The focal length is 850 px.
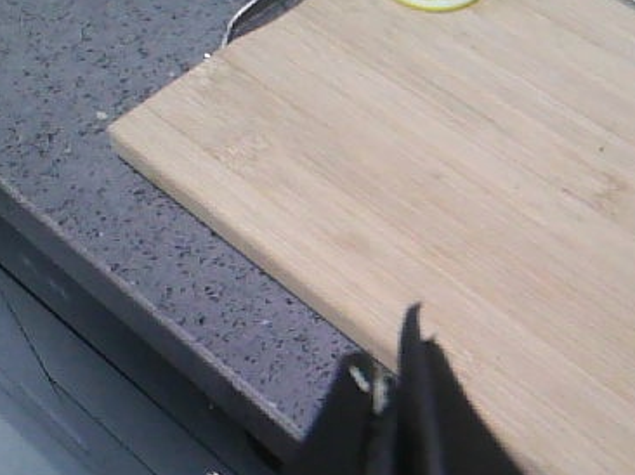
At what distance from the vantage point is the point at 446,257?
344 millimetres

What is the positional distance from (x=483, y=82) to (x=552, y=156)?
0.052m

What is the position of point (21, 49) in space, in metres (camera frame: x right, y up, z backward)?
(-0.145, 0.093, -0.429)

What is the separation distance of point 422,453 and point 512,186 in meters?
0.291

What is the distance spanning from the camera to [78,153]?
15.44 inches

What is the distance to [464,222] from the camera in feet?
1.159

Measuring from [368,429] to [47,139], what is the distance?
33.6cm

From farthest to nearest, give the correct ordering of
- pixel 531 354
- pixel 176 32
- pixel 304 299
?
1. pixel 176 32
2. pixel 304 299
3. pixel 531 354

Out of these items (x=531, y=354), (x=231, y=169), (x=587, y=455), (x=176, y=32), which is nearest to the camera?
(x=587, y=455)

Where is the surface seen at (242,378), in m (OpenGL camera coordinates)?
(-0.028, -0.053, -0.332)

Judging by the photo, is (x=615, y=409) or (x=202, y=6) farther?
(x=202, y=6)

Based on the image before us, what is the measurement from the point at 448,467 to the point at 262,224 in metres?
0.273

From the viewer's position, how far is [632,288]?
33.6 cm

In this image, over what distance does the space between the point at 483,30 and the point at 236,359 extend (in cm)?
20.7

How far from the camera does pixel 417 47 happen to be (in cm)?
41.2

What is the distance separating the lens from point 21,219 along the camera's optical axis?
0.387 m

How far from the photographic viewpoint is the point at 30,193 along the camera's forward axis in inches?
14.94

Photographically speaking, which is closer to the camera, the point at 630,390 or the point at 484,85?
the point at 630,390

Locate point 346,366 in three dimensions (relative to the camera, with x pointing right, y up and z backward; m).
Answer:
(0.004, -0.016, -0.108)

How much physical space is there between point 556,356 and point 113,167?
207 mm

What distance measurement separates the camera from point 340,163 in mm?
370

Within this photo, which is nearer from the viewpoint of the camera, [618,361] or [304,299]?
[618,361]

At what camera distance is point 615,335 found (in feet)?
1.065
